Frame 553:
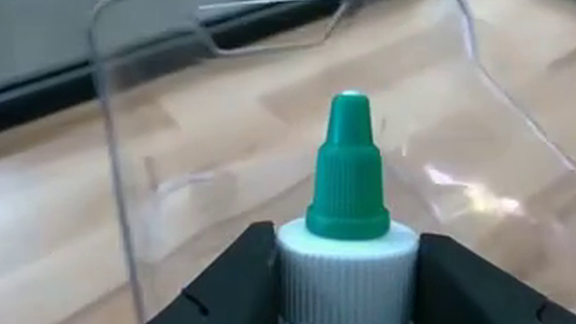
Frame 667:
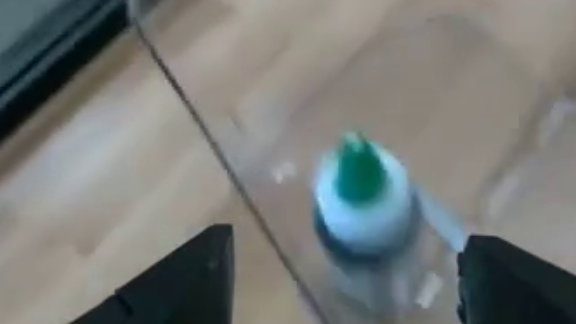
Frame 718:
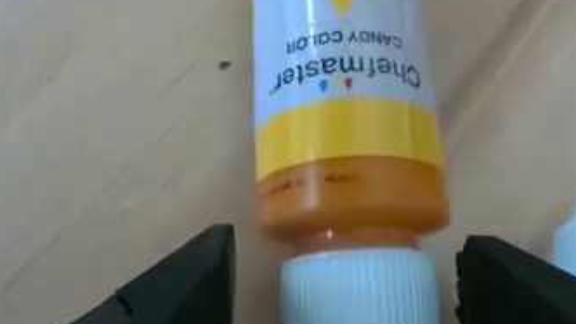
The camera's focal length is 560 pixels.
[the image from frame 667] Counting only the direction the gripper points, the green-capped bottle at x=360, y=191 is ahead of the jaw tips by 49 mm.
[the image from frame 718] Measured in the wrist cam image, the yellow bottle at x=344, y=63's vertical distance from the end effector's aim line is 37 mm up.
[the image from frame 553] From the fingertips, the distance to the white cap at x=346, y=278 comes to 17 mm.
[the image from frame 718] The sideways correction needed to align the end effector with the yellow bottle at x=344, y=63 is 3 mm left.
